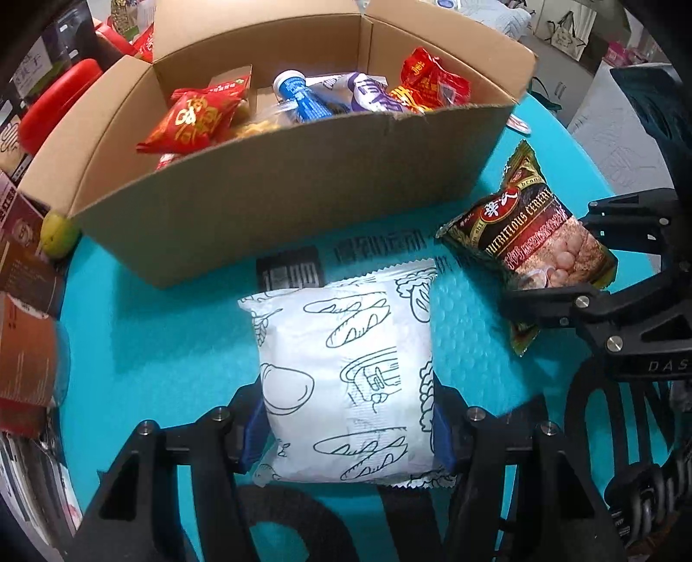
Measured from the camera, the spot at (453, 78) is 13.6 centimeters away.
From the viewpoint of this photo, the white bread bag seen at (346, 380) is 7.8 centimeters away.
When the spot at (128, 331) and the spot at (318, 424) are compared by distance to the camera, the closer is the spot at (318, 424).
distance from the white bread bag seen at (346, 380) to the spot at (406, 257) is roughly 9.2 centimeters
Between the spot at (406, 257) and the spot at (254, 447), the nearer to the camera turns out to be the spot at (254, 447).
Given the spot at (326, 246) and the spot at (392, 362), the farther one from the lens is the spot at (326, 246).
